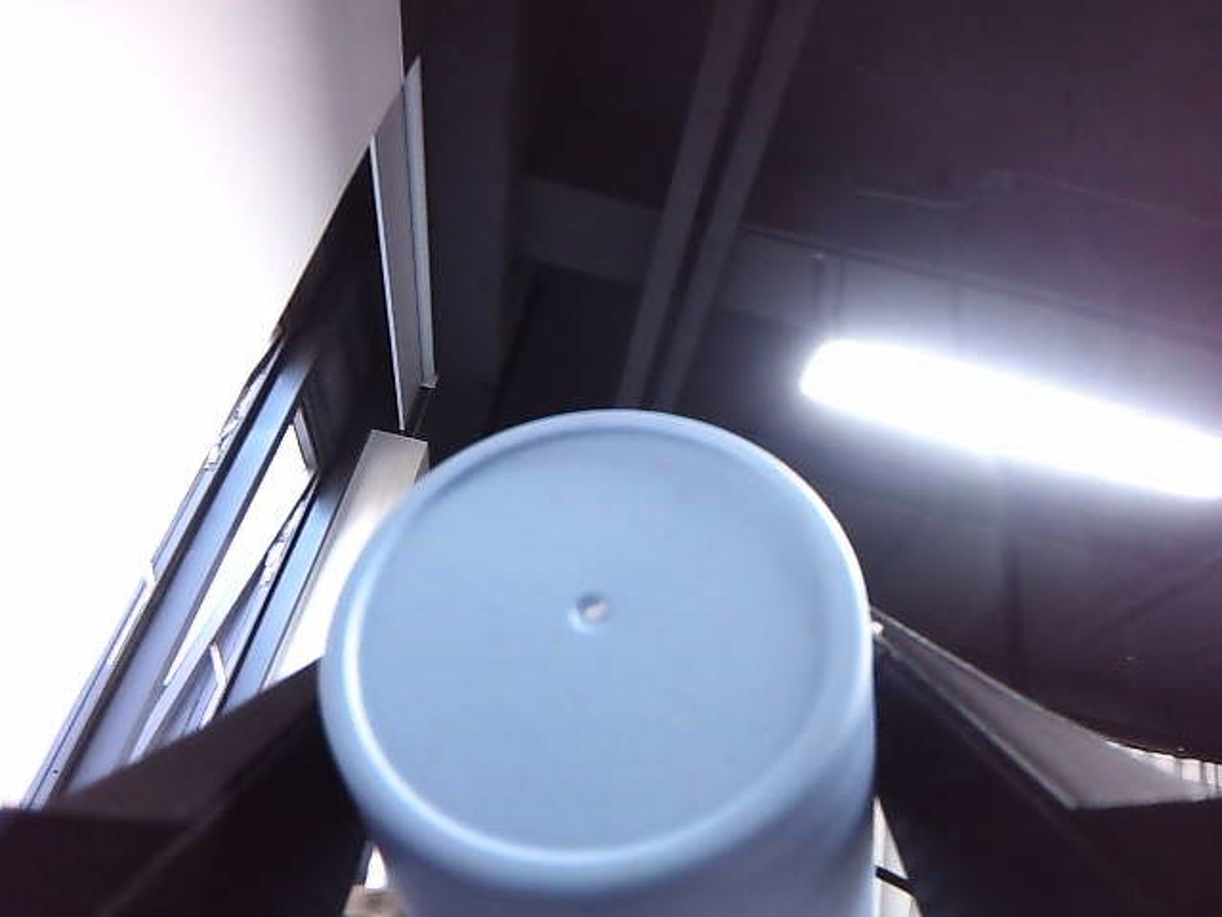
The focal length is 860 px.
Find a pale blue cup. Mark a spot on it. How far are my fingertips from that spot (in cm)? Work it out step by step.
Where the fingertips would meet: pixel (624, 635), depth ≈ 13.3 cm
Pale blue cup: pixel (594, 633), depth ≈ 9.1 cm
Ahead = object depth − fingertip depth = 9.1 − 13.3 = -4.2 cm
Right of the fingertips ≈ -0.3 cm
Down from the fingertips ≈ -0.9 cm
Distance = √(ahead² + right² + down²) = √((-4.2)² + (-0.3)² + (-0.9)²) = 4.3 cm
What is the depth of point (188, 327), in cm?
126.0
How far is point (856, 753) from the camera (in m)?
0.084
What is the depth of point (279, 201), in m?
1.381
